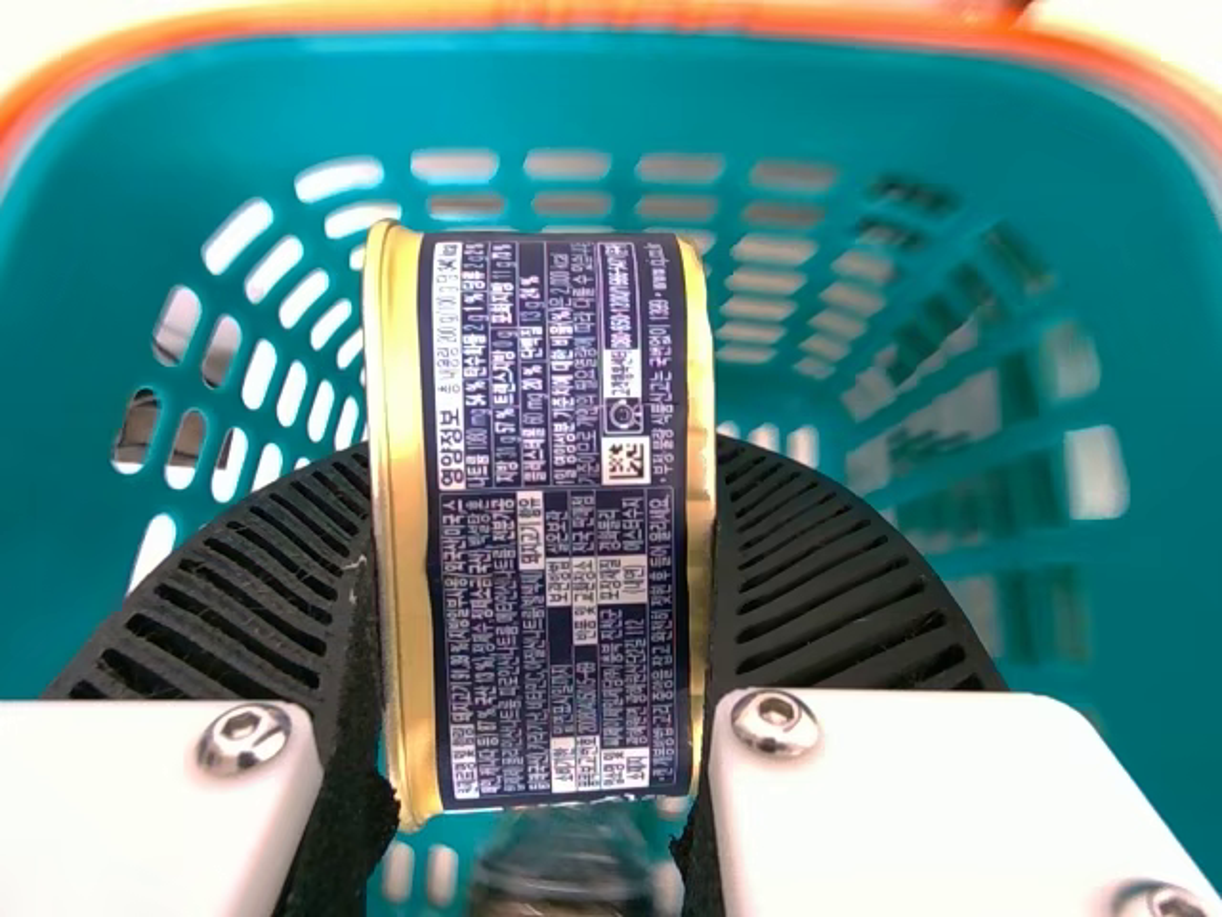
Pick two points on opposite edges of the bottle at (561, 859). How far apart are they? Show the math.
Real span ≈ 5.9 cm
Edge pixels: (478, 859), (648, 859)
Apparent span = 648 - 478 = 170 px
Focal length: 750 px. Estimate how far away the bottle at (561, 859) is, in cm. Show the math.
Depth = focal length · real span / apparent span = 750 · 5.9 / 170 = 26.0 cm
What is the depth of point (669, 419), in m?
0.107
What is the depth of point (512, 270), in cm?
10.5
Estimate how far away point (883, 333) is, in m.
0.276
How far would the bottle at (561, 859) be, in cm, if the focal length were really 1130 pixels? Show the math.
Depth = focal length · real span / apparent span = 1130 · 5.9 / 170 = 39.2 cm
